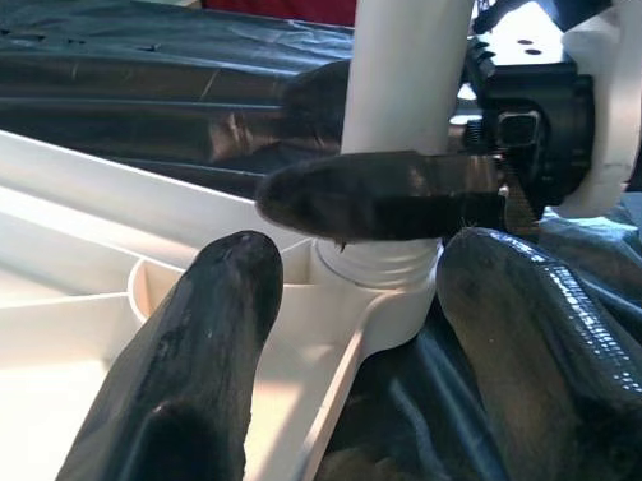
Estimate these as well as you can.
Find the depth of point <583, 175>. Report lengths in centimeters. 15.8cm
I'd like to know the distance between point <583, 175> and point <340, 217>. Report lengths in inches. 3.0in
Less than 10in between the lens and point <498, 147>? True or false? true
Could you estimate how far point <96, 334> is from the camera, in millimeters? 171mm
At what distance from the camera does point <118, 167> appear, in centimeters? 21.4cm
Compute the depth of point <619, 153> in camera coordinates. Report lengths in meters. 0.149m
